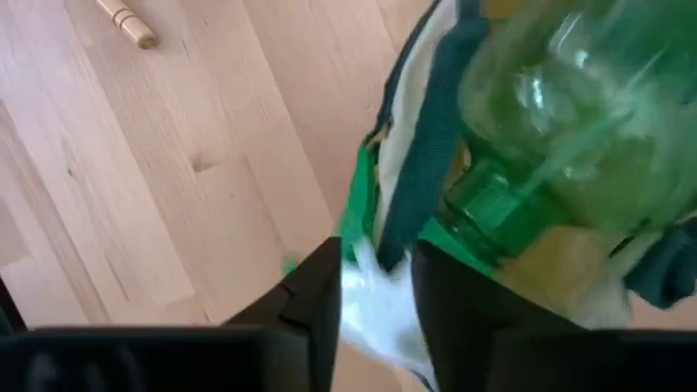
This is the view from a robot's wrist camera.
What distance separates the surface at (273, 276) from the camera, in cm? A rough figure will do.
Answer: approximately 30 centimeters
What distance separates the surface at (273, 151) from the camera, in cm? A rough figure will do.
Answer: approximately 28 centimeters
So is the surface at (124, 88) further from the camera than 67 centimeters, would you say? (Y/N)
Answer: N
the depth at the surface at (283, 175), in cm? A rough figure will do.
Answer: approximately 28 centimeters
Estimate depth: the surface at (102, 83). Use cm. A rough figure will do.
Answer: approximately 29 centimeters
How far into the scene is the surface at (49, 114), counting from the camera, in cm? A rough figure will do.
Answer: approximately 30 centimeters
